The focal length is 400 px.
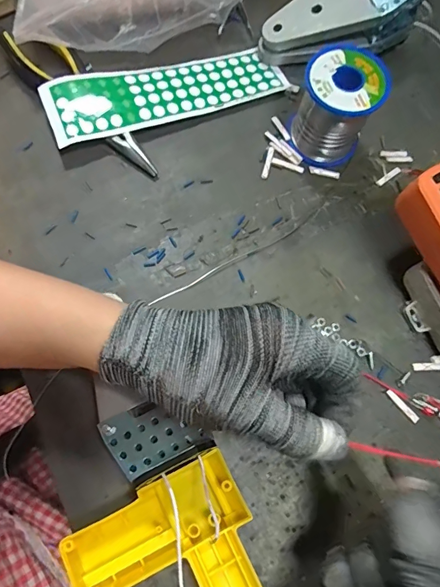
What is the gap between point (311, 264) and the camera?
345mm

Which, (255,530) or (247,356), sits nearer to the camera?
(247,356)

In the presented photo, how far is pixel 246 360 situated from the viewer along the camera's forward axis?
7.62 inches

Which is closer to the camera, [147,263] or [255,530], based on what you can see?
[255,530]

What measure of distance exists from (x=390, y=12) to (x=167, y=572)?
48.7cm

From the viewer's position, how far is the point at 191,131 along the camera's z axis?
38.2cm

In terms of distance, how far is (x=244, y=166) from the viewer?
0.374m

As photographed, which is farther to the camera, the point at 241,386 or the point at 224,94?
the point at 224,94

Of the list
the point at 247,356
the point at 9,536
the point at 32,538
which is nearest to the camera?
the point at 247,356

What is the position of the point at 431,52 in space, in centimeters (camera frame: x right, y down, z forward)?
(21.2, -24.1, 44.3)

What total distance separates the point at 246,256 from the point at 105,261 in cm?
11.6

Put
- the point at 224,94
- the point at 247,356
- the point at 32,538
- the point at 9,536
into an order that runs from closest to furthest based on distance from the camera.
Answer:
the point at 247,356
the point at 9,536
the point at 32,538
the point at 224,94

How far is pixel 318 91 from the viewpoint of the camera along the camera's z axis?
1.082 ft

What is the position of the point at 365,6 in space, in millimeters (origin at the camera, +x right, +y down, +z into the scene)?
(127, -250, 387)

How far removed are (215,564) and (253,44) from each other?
45.6 cm

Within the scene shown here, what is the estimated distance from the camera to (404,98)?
1.398ft

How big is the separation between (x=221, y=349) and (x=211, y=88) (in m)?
0.297

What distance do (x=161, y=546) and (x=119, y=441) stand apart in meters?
0.073

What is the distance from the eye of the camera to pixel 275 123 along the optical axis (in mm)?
391

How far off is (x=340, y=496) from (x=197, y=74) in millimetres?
381

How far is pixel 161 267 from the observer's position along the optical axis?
1.087 feet

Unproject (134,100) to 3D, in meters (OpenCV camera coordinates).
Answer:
(-0.076, -0.167, 0.366)

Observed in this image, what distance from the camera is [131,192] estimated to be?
355 mm
